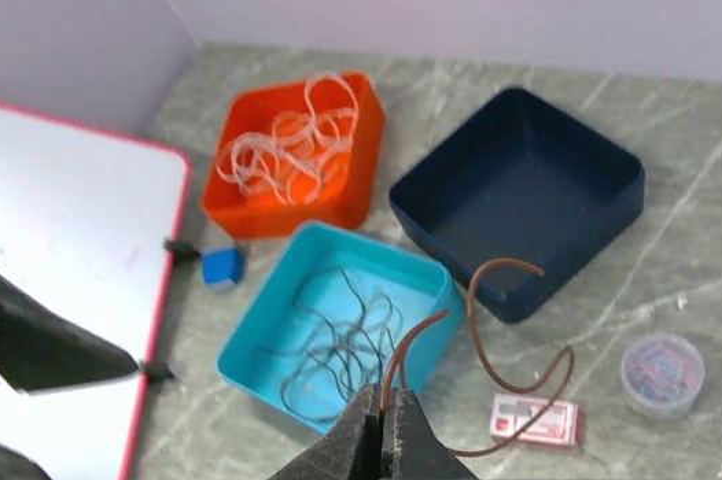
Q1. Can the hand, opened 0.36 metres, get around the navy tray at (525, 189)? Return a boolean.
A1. True

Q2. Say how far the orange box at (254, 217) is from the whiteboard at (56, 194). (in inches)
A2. 8.9

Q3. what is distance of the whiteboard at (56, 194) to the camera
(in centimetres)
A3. 66.1

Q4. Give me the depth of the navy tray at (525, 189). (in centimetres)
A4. 61.8

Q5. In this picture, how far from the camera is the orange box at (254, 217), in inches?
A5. 25.9

